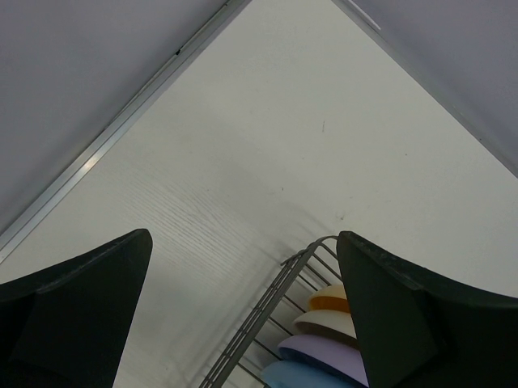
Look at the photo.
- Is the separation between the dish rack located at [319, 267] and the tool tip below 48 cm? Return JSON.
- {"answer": true}
